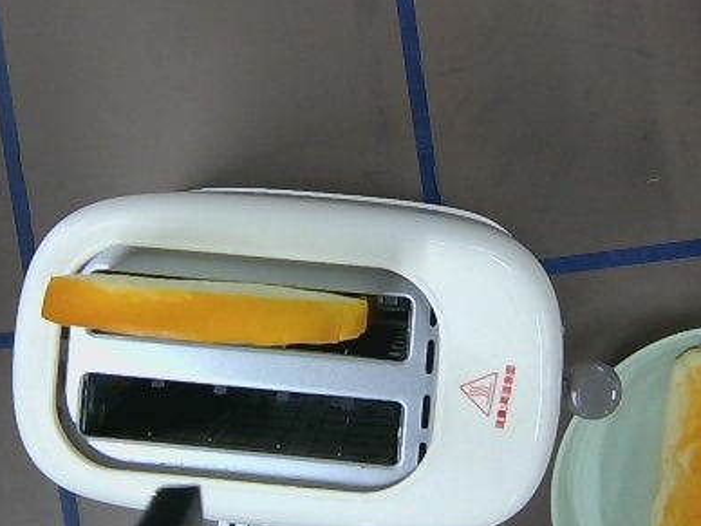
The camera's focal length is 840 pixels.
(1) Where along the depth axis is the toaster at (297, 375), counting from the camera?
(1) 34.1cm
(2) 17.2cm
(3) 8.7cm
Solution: 1
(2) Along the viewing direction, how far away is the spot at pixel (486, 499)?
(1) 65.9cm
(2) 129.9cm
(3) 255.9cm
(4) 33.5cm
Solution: 4
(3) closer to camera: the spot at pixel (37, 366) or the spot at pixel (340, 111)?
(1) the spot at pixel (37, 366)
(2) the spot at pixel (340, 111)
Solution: 1
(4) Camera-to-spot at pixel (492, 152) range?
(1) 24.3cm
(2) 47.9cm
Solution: 2
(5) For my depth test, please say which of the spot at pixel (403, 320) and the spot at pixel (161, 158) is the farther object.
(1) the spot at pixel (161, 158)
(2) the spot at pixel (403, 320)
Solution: 1
